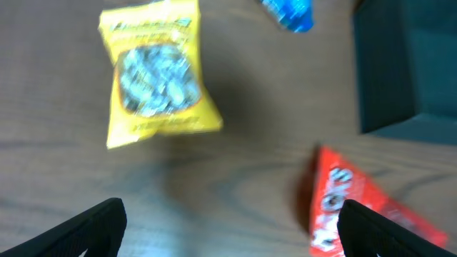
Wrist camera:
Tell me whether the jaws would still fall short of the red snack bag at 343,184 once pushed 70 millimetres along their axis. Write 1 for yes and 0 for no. 1
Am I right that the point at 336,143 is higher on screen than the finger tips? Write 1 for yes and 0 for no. 1
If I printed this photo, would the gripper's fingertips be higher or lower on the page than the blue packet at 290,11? lower
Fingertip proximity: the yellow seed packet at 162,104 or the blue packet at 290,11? yellow seed packet
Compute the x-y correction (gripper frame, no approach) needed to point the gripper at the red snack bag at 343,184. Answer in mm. right by 119, down by 85
